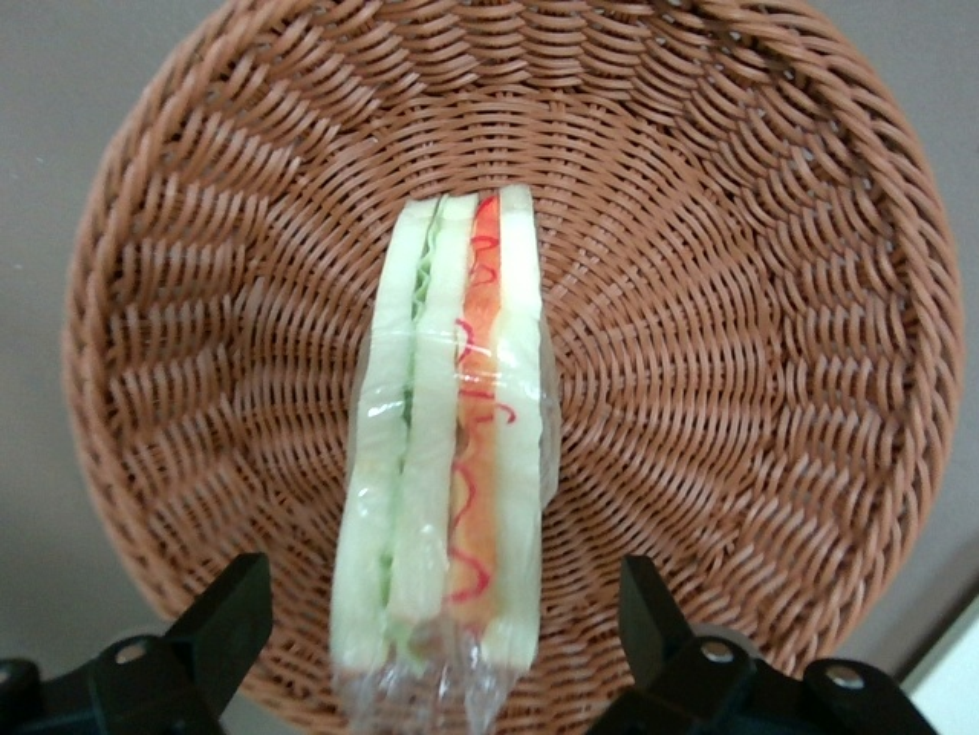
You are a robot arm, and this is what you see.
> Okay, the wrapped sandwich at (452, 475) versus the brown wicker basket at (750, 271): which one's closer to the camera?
wrapped sandwich
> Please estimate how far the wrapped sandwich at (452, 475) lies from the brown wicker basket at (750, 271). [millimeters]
152
